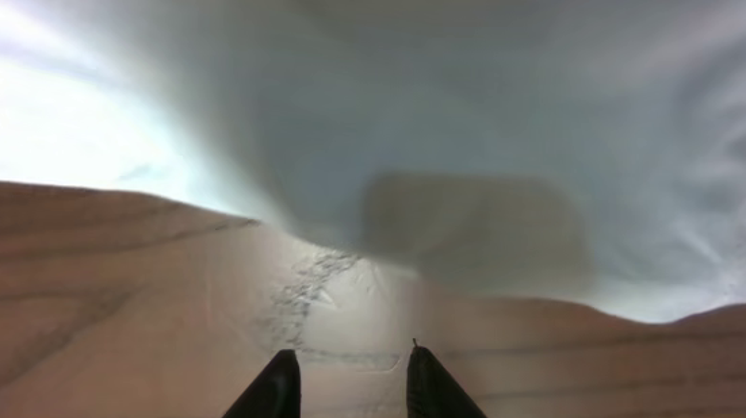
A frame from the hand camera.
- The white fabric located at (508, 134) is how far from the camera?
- 4.4 inches
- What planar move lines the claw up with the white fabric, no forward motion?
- Right by 1.6 inches and up by 1.8 inches
